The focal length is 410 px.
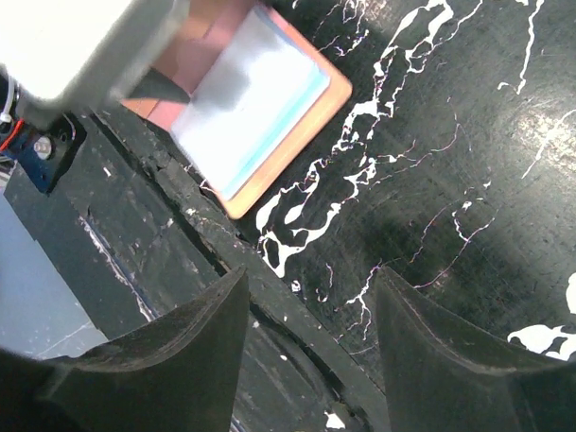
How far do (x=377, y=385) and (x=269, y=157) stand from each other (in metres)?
0.142

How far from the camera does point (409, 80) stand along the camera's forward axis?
0.208 meters

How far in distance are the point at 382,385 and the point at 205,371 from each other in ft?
0.510

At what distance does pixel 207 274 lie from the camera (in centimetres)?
28.2

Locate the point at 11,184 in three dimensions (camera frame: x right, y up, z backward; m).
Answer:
(-0.251, 0.028, -0.389)

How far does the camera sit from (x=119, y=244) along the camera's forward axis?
321 mm

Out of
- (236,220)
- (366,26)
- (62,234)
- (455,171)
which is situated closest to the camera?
(455,171)

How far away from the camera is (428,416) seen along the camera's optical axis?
0.077 m

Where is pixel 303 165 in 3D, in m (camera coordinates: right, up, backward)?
(0.009, 0.029, -0.239)

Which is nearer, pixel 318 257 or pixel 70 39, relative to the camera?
pixel 70 39

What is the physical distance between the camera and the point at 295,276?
0.243 m

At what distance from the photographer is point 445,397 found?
67 millimetres

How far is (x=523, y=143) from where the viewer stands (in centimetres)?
18.2

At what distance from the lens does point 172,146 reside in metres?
0.294

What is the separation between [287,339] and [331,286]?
49 mm

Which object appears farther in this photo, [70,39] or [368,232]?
[368,232]

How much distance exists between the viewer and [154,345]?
0.261 feet

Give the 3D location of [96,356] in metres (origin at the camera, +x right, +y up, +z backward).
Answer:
(-0.033, -0.024, -0.072)

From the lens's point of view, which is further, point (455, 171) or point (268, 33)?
point (268, 33)

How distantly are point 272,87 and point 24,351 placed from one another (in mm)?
338

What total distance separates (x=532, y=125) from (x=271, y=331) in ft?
0.604

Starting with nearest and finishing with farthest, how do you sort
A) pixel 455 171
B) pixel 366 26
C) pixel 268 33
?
pixel 455 171, pixel 366 26, pixel 268 33

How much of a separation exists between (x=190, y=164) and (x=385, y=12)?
0.509ft
